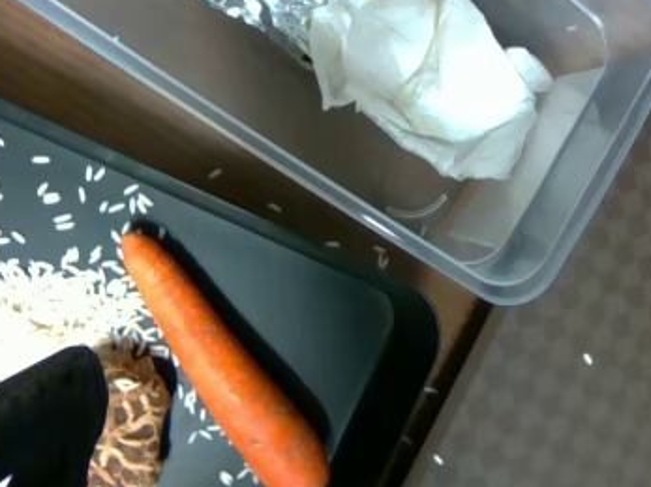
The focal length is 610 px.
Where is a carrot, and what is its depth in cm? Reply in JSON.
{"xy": [263, 422], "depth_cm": 25.2}
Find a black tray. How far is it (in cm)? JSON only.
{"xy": [338, 326], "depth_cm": 28.7}
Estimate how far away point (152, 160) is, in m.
0.271
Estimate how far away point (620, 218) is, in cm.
32.9
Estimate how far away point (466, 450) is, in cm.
30.2
